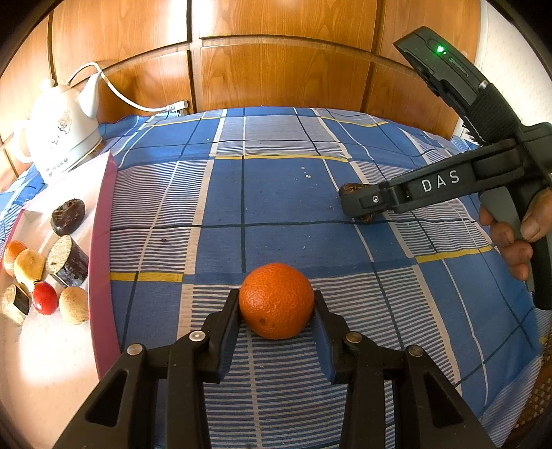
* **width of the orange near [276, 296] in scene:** 3.7 cm
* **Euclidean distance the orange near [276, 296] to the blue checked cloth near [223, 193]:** 12.6 cm
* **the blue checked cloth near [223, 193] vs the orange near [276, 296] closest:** the orange
